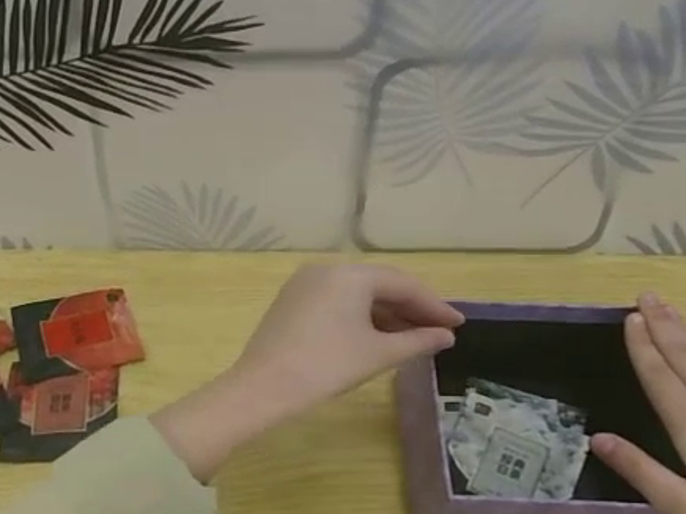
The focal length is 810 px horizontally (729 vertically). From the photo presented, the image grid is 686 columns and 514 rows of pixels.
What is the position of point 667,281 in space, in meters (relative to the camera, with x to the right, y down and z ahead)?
(0.253, 0.021, 0.695)

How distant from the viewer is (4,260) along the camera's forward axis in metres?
0.634

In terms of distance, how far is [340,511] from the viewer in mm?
511

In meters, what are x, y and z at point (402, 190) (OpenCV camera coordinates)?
(0.044, -0.057, 0.634)

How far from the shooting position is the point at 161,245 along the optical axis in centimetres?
64.8

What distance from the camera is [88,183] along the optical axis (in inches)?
23.65

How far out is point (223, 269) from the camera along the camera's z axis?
0.649 m

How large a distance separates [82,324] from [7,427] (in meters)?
0.101

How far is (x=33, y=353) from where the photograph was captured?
0.568 meters

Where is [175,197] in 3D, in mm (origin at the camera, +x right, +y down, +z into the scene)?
(-129, -51, 616)

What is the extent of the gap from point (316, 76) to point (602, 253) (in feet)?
0.980

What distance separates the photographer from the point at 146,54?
1.719ft

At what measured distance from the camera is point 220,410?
382 millimetres

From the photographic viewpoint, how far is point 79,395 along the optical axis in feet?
1.793

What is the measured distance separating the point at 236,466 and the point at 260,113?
0.871 feet
